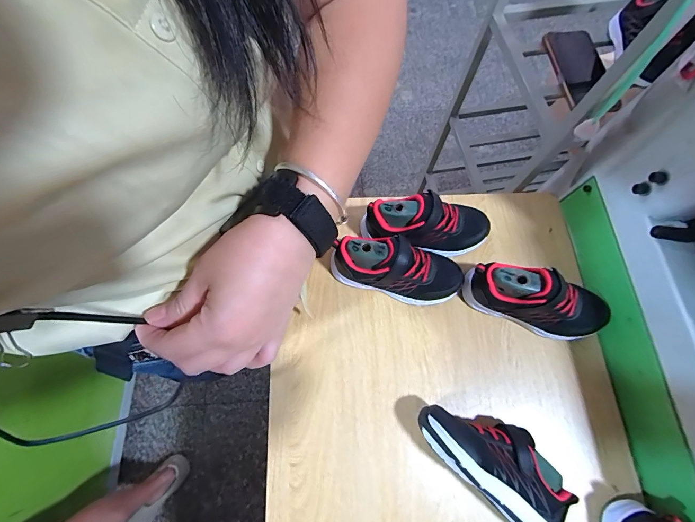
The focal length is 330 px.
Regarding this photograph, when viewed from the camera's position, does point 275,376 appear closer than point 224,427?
Yes

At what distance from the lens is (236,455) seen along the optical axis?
1.095 m

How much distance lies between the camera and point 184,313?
0.767ft

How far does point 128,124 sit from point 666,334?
1.797 feet

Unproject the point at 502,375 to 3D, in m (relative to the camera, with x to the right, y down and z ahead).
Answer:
(0.217, 0.160, 0.470)

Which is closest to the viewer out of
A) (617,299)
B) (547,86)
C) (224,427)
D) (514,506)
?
(514,506)

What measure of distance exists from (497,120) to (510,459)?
61.58 inches

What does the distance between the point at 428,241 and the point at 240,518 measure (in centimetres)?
108.9

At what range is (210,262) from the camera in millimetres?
220

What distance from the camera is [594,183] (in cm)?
48.6

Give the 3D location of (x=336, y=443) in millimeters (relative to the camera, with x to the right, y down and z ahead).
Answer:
(-15, 237, 435)

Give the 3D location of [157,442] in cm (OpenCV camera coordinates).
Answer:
(-64.4, 61.2, 111.9)

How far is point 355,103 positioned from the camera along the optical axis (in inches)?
9.37

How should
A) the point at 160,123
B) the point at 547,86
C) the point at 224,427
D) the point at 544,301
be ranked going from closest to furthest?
the point at 160,123
the point at 544,301
the point at 547,86
the point at 224,427

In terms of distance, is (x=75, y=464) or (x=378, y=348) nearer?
(x=378, y=348)

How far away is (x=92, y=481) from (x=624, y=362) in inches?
50.47

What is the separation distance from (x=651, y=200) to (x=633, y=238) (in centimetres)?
5.2

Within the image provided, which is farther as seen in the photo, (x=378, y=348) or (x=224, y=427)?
(x=224, y=427)

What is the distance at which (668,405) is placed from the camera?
15.57 inches

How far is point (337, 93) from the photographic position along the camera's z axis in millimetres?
228

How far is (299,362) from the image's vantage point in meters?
0.467

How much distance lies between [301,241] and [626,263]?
17.71 inches

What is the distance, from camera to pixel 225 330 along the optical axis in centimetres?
20.9
